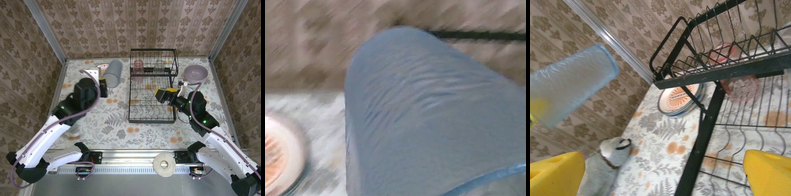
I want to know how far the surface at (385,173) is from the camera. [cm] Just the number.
7.9
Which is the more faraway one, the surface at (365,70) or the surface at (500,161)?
surface at (365,70)
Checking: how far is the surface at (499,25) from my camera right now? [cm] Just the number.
73.1
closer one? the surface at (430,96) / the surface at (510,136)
surface at (510,136)
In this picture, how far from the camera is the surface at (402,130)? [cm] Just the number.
9.1
